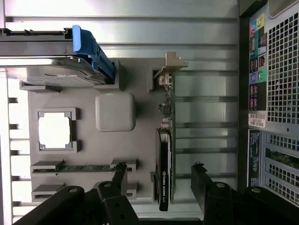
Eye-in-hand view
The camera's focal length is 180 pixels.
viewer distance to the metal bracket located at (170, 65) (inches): 6.1
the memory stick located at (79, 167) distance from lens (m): 0.264
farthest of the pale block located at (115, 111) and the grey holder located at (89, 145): grey holder
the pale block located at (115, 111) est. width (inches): 1.2
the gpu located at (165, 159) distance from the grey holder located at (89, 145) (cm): 12.9
